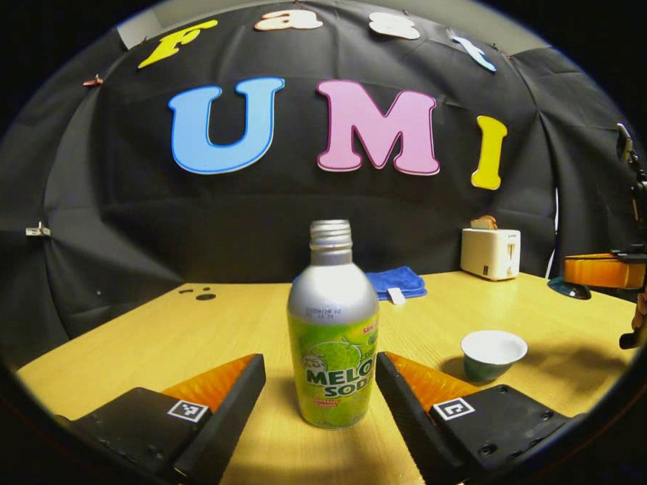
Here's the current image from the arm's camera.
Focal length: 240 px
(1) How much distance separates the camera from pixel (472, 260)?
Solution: 60.3 cm.
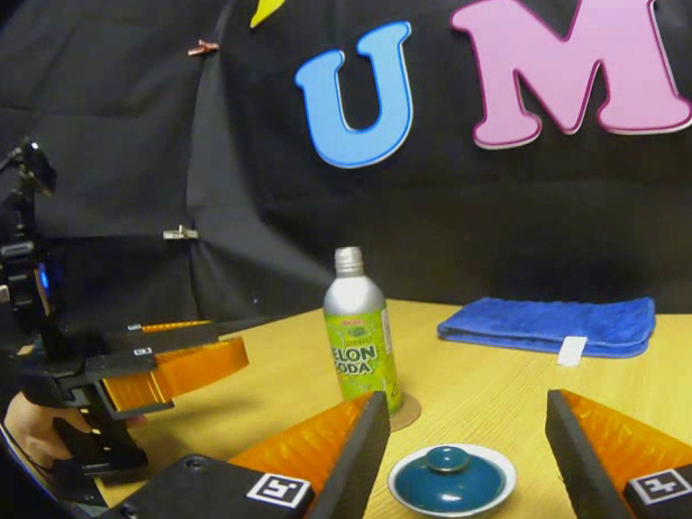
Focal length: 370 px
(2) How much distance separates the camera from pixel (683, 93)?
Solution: 30.4 cm.
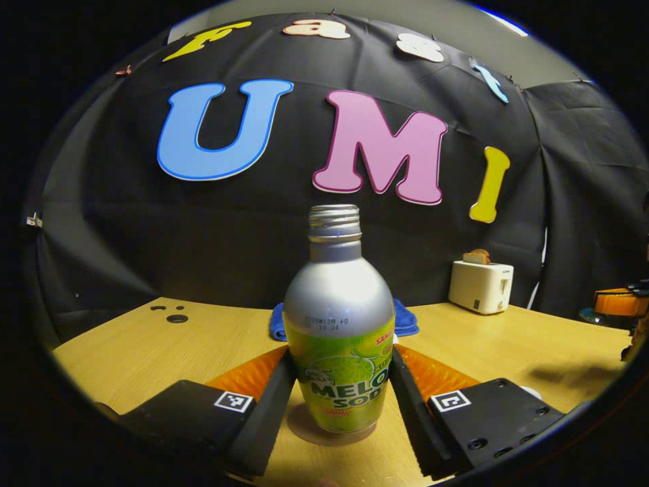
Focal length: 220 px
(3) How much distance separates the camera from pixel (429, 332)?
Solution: 41.2 cm.
